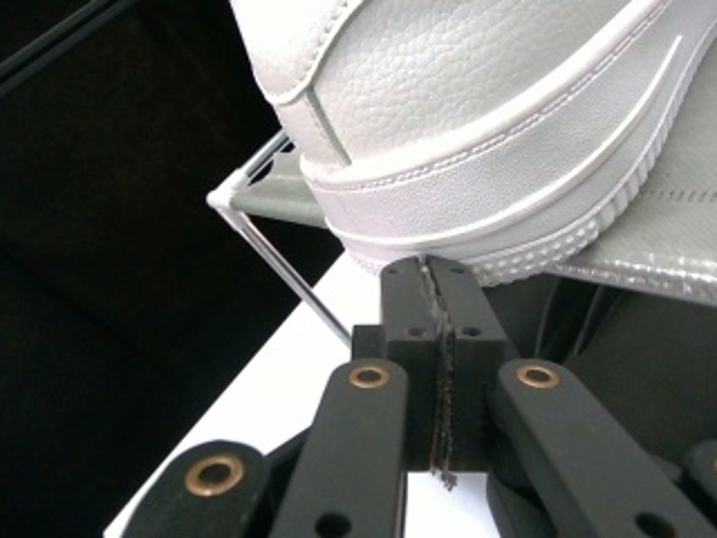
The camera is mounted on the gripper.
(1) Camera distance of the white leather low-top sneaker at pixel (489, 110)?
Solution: 8.9 centimetres
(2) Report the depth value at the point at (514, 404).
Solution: 6.4 centimetres
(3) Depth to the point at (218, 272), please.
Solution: 123.7 centimetres
